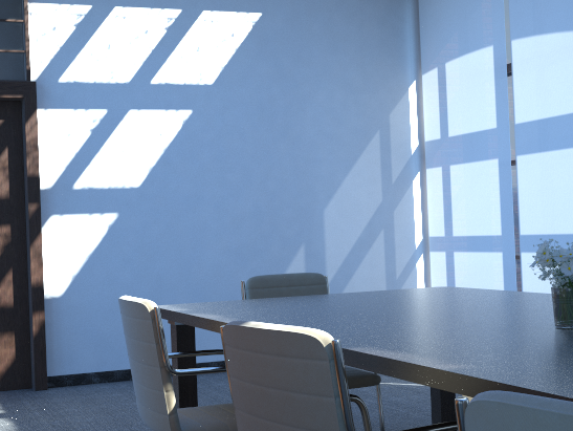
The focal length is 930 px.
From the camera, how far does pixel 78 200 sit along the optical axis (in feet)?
24.3

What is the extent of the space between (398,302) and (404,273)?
416 centimetres

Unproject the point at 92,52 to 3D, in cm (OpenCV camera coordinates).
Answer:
(-158, -133, 749)

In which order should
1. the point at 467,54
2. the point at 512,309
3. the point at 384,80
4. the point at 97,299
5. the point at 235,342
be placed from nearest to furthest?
the point at 235,342
the point at 512,309
the point at 97,299
the point at 467,54
the point at 384,80

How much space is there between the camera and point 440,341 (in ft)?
9.66

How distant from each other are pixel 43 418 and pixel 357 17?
4594mm

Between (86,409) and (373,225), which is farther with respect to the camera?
(373,225)

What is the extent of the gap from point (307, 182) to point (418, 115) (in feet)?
4.30

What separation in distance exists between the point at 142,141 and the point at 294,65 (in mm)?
1560

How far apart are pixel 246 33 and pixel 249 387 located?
5.81 m

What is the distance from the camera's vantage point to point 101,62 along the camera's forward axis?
7.52 meters

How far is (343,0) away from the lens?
27.7 ft

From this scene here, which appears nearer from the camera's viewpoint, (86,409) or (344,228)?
(86,409)

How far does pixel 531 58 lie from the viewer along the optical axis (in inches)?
286

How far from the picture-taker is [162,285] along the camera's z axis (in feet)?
25.2

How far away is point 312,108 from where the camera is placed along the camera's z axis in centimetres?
829

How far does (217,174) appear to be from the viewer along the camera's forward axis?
7.90 meters

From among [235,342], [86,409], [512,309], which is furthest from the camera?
[86,409]

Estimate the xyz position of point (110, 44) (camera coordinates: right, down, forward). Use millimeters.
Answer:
(-1446, -1405, 7551)

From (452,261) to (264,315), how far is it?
14.8 feet

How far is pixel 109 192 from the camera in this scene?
296 inches

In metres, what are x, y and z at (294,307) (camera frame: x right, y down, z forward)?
(0.04, 0.44, 4.40)

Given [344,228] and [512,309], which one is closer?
[512,309]
